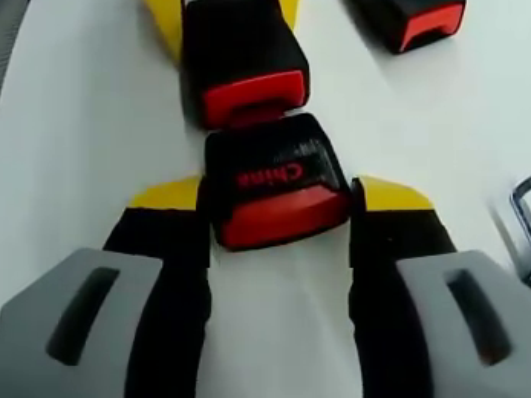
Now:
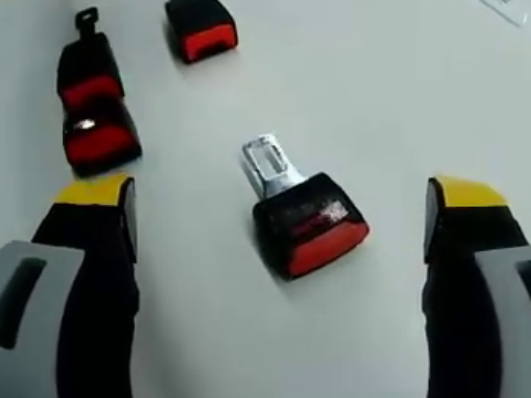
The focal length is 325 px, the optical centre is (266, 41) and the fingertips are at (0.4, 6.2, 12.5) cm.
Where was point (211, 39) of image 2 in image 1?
[437, 22]
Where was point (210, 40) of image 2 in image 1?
[434, 24]
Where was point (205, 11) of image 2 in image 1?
out of view
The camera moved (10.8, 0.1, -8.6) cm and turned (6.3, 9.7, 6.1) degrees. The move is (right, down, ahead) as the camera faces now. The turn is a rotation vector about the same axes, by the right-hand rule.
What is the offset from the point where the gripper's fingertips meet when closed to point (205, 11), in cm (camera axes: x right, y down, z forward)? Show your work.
In image 1: out of view, so can't triangulate
Estimated depth ~ 27.0 cm
Right of the camera = (x - centre x) * depth / focal length = (205 - 266) * 27.0 / 325 = -5.1 cm
Down from the camera = (y - centre y) * depth / focal length = (11 - 41) * 27.0 / 325 = -2.5 cm
From the fingertips = (right, down, depth) - fingertips = (-5.1, -2.5, 27.0) - (0.4, 6.2, 12.5) = (-5.5, -8.7, 14.5) cm
If I closed now, would that point be between the fingertips? no
